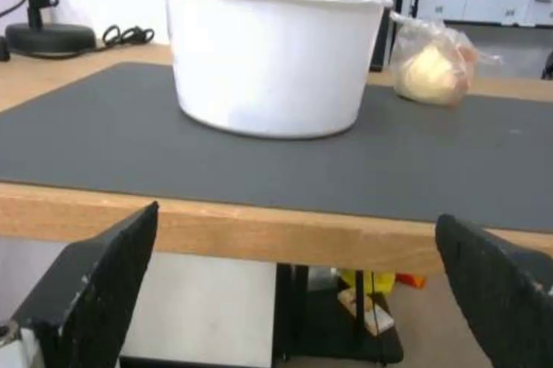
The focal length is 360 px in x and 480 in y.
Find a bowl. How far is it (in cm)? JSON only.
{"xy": [272, 61], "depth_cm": 29.3}
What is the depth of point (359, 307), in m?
1.253
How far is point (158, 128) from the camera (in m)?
0.337
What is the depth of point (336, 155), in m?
0.312
